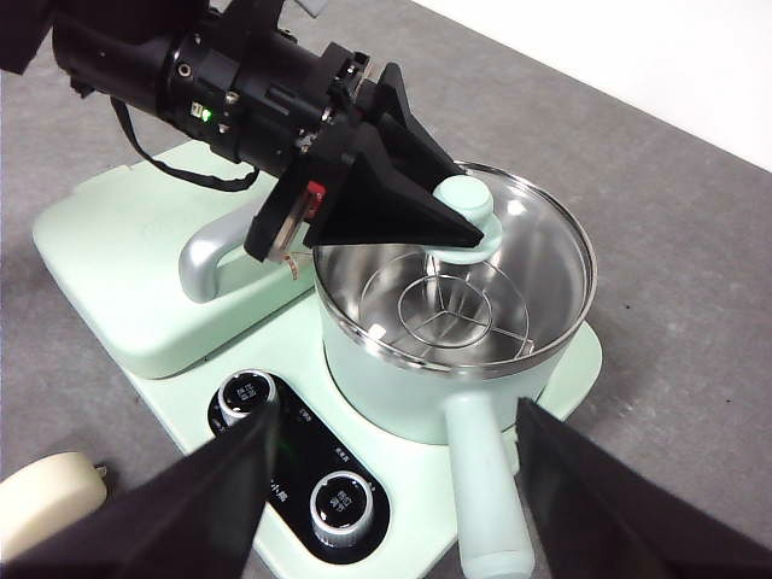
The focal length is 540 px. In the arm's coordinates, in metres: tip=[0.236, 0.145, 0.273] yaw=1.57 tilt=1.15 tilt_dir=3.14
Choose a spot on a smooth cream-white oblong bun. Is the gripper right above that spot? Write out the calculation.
Smooth cream-white oblong bun: pixel (57, 489)
Spot straight below the gripper: below the picture
Offset right in the picture ≈ -0.190 m
Offset up in the picture ≈ 0.070 m
Picture right, in the arm's axes = (cos(yaw), sin(yaw)) = (cos(1.57), sin(1.57)) = (0.001, 1.000)
Picture up, in the arm's axes = (-sin(yaw), cos(yaw)) = (-1.000, 0.001)
Move = offset right × picture right + offset up × picture up = -0.190 × (0.001, 1.000) + 0.070 × (-1.000, 0.001) = (-0.070, -0.190) m
Target = tip + move = (0.236, 0.145) + (-0.070, -0.190) = (0.166, -0.045) m
Length of the move = √((-0.070)² + (-0.190)²) = 0.202 m
Lined up (within 0.02 m)? 0.202 ≥ 0.02, so no
